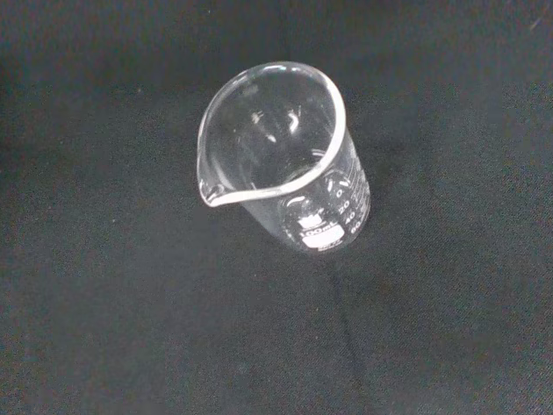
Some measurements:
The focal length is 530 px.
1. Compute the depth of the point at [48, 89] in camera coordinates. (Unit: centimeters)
35.0cm
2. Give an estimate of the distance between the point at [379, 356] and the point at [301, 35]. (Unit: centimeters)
18.0cm
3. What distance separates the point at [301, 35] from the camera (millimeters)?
304mm
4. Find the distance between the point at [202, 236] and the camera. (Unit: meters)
0.276m
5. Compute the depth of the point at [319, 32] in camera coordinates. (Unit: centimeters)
30.1cm
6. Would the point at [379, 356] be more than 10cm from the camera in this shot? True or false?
true
